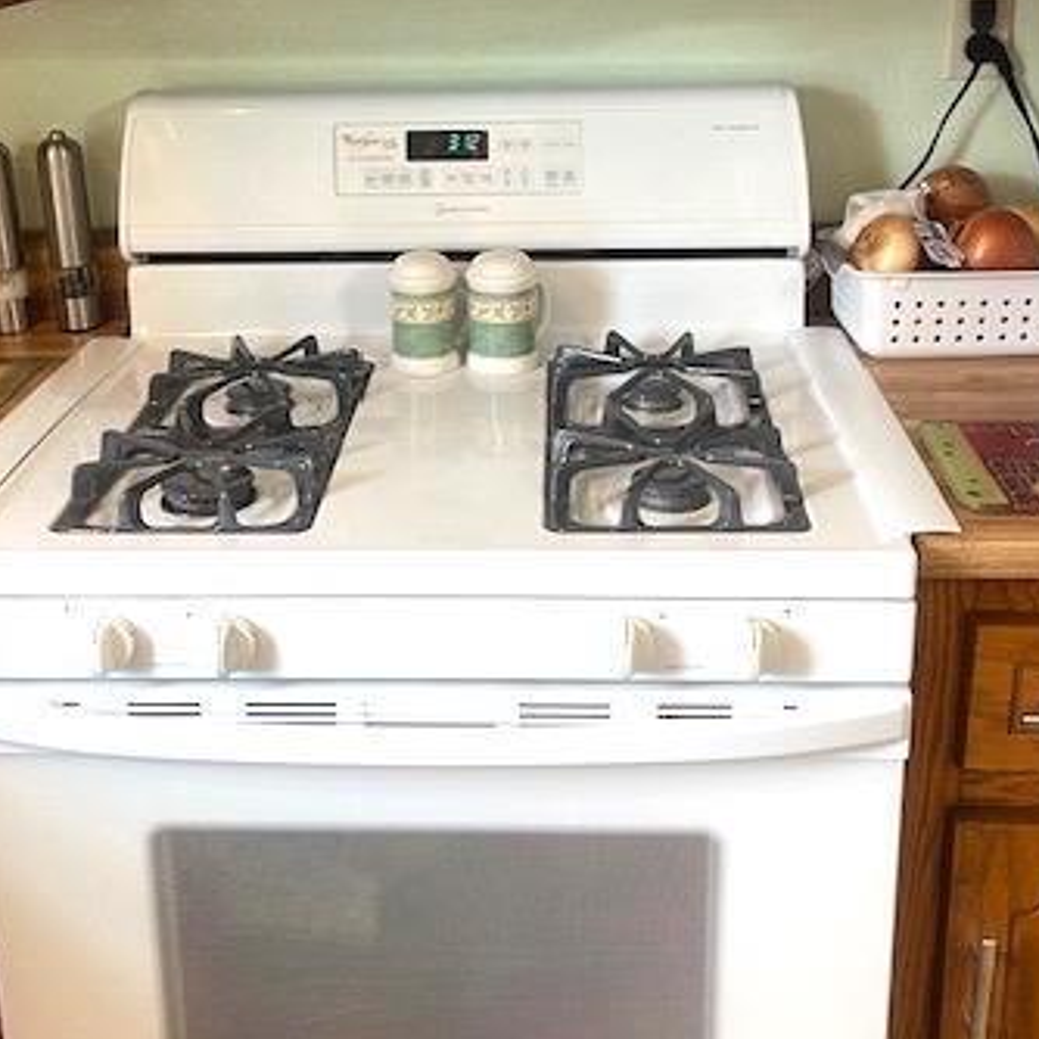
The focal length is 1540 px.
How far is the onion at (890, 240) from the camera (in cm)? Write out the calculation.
Edges: (849, 253), (922, 253)
Physical span ≈ 7.4 cm
Span in pixels = 922 − 849 = 73 px
Depth = focal length × physical span / span in pixels = 1540 × 7.4 / 73 = 156.1 cm
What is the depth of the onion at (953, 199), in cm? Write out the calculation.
Edges: (923, 197), (991, 197)
Physical span ≈ 7.2 cm
Span in pixels = 991 − 923 = 68 px
Depth = focal length × physical span / span in pixels = 1540 × 7.2 / 68 = 163.1 cm
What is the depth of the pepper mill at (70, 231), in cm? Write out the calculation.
Edges: (57, 129), (83, 333)
Physical span ≈ 22.2 cm
Span in pixels = √((83 − 57)² + (333 − 129)²) = 206 px
Depth = focal length × physical span / span in pixels = 1540 × 22.2 / 206 = 166.0 cm
